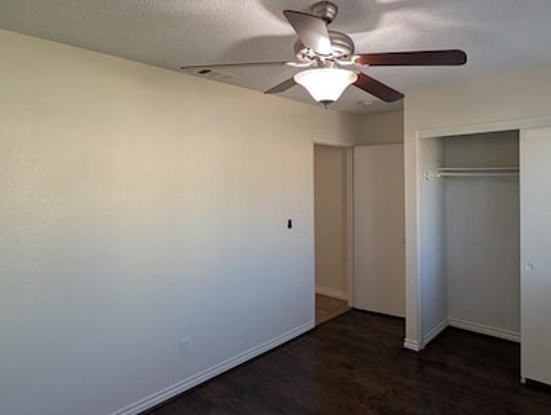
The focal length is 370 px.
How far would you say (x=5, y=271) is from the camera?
234 cm

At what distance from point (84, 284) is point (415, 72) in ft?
9.04

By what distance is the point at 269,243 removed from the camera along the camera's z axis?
11.9 ft

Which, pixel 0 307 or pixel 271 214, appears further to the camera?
pixel 271 214

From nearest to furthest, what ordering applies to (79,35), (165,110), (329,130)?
(79,35)
(165,110)
(329,130)

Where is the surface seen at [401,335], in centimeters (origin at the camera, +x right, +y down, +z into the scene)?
(134, 134, 373)

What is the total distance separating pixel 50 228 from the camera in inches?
96.8

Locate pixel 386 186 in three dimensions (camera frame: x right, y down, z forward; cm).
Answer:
(134, -25, 418)

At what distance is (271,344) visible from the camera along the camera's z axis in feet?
12.0

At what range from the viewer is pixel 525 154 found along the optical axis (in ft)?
8.32

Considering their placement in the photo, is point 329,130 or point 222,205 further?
point 329,130

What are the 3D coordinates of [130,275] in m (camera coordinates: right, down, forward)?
(-0.97, 0.47, 2.80)

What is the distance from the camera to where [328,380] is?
9.84 feet

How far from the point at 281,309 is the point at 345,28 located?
2.71 metres

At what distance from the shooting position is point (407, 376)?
2.93m

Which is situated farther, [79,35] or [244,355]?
[244,355]

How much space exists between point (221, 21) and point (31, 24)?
1.02 metres

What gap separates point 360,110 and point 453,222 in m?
1.68

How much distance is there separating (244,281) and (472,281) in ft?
7.68

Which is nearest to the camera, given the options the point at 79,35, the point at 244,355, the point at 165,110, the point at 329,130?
the point at 79,35

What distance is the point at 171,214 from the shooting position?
9.78ft

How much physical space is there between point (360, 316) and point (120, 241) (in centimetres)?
286

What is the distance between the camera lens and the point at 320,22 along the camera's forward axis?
1.35 m
